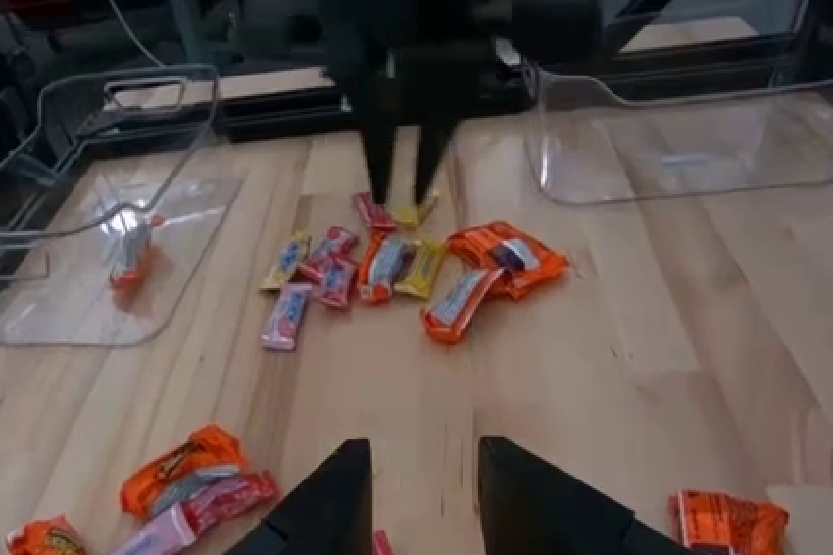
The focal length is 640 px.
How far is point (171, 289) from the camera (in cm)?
49.6
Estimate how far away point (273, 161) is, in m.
0.62
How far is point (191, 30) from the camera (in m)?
2.61
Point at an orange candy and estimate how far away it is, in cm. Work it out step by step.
Location: (212, 450)
Edge pixels: (120, 499), (238, 442)
Span in the image = sqrt((238 - 120)**2 + (499 - 442)**2) = 131 px
True span ~ 6.9 cm
Depth = focal length * true span / span in the image = 640 * 6.9 / 131 = 33.7 cm
